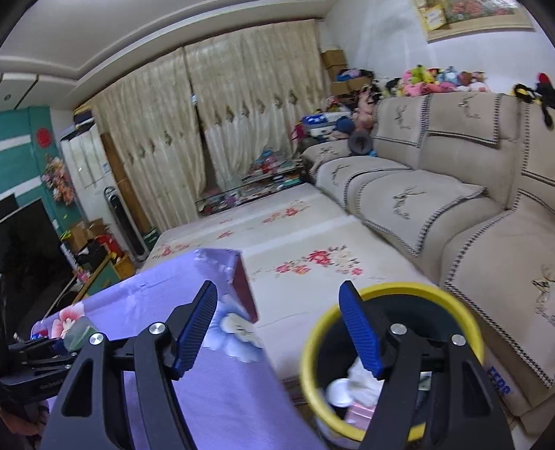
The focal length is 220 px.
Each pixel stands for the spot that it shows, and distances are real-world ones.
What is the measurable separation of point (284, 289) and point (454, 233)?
2.625 feet

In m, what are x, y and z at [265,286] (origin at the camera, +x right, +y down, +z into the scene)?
(-0.059, 0.312, 1.103)

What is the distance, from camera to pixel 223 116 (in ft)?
7.901

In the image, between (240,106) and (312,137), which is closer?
(312,137)

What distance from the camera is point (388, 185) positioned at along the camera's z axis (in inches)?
42.27

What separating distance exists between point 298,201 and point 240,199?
738 millimetres

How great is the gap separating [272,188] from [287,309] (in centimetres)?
168.9

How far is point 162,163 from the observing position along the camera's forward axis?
7.929ft

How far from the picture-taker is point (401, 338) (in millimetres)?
68

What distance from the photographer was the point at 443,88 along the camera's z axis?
977 mm

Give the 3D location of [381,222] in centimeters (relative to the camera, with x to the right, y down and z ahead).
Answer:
(52.8, -1.5, 103.9)

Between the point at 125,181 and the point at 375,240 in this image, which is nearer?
the point at 375,240

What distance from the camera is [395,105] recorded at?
1.443 m

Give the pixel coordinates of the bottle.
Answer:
(79, 332)

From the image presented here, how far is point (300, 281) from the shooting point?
1.071 m

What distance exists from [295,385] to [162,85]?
3022 mm

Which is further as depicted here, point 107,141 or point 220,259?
point 107,141

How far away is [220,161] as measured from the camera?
2.652 m
